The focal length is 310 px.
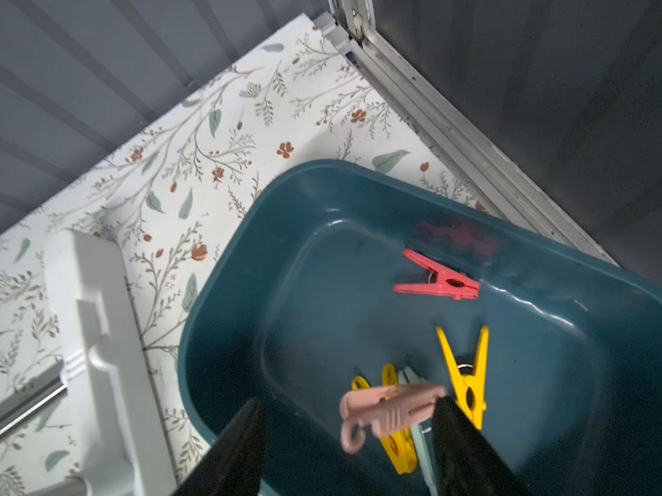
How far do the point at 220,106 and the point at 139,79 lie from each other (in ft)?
0.252

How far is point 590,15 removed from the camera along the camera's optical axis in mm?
138

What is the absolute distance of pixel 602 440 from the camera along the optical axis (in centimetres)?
15.9

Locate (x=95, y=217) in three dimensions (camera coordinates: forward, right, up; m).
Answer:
(0.327, -0.235, 0.029)

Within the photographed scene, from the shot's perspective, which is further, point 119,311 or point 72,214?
point 72,214

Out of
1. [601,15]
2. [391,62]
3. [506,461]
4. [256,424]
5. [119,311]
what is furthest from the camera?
[391,62]

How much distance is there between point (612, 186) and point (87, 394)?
1.202 ft

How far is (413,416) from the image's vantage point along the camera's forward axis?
0.143 m

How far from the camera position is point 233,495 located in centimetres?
6.3

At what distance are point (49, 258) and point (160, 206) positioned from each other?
0.088 meters

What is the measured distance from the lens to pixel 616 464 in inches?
5.86

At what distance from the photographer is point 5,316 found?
32.0 cm

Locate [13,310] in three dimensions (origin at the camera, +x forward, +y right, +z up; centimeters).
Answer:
(31.9, -30.2, -5.6)

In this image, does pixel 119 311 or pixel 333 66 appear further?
pixel 333 66

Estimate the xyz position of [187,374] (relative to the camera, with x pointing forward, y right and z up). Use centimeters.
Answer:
(17.8, -7.9, -6.5)

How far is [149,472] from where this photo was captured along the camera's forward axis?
0.220m

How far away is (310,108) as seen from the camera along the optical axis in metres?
0.291

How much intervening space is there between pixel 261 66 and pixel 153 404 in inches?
12.10

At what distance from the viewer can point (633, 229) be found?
188 millimetres

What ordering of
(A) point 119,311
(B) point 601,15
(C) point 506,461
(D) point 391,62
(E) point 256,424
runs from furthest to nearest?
(D) point 391,62
(A) point 119,311
(C) point 506,461
(B) point 601,15
(E) point 256,424

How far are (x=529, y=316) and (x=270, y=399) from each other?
17.9 centimetres

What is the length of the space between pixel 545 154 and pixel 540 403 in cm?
16.1
